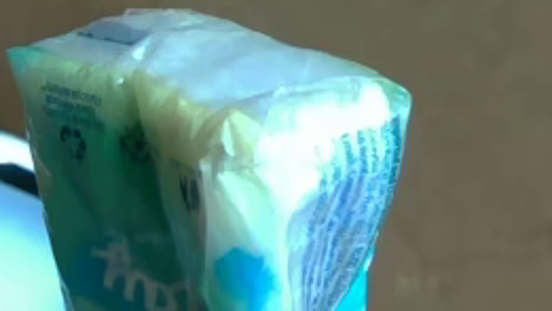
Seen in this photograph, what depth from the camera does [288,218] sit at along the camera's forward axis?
0.078m

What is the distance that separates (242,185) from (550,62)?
15.7 centimetres

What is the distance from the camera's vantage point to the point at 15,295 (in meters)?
0.184

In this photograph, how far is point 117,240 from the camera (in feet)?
0.327

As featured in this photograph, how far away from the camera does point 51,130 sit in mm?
95

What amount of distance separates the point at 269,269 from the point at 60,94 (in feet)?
0.124

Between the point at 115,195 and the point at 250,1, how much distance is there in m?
0.144

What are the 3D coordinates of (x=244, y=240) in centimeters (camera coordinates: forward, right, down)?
(7.5, -0.3, 0.9)

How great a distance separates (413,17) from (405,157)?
54mm

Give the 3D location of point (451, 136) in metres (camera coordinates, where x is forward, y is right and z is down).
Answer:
(0.230, 0.059, -0.007)

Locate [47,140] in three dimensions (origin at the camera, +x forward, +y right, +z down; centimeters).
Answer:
(9.7, -3.2, -0.2)

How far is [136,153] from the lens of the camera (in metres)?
0.090

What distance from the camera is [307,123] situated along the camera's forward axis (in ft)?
0.261

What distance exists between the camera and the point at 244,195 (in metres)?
0.075

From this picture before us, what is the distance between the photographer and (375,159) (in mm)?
86

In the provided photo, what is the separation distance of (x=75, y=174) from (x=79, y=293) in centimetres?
2.3

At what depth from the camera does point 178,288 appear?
0.097m

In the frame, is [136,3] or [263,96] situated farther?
[136,3]
